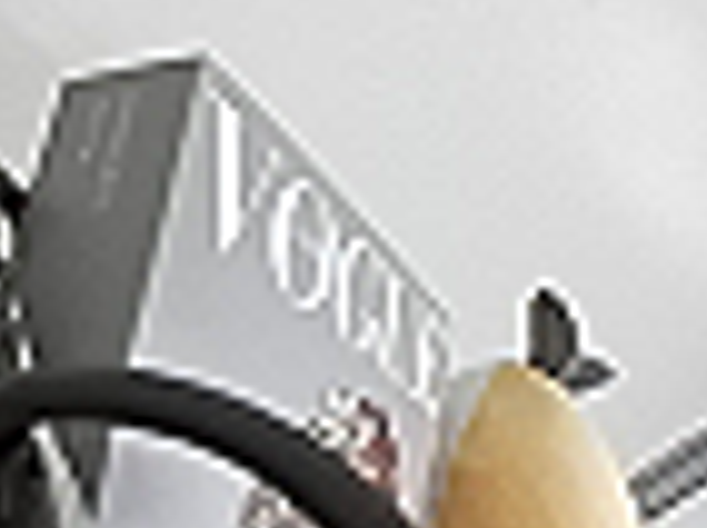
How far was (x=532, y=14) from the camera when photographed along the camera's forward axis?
24.63 inches

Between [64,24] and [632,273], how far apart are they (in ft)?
2.386

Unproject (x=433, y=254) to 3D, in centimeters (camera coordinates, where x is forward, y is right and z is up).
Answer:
(78.6, 6.5, 0.9)

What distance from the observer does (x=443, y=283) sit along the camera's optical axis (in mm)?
831

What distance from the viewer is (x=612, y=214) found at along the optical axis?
887mm

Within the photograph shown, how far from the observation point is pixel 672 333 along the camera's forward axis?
119.6 cm

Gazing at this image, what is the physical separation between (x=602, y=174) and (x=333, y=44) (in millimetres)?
358

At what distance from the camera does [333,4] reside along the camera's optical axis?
20.85 inches

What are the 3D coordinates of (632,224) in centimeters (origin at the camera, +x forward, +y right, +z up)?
(92.6, 26.7, 3.9)

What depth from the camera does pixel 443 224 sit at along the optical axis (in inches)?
29.84

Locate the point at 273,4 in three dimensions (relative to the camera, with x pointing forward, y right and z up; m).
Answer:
(0.507, -0.046, 0.148)

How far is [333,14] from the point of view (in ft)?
1.759

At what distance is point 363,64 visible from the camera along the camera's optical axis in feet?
1.894

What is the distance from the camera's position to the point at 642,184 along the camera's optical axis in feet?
2.860
